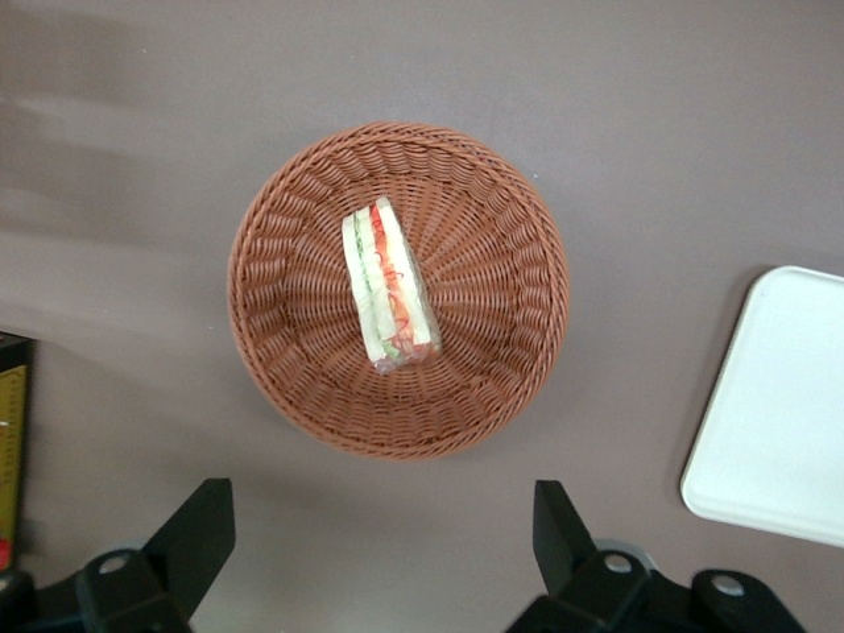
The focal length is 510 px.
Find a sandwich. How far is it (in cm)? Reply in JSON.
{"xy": [385, 289], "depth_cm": 38.8}
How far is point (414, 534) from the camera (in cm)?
54.5
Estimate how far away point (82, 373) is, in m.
0.513
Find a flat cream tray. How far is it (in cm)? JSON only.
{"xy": [778, 422], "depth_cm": 51.1}
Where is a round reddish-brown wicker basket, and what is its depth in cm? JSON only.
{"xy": [292, 358], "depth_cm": 48.3}
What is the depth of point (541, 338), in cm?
44.8
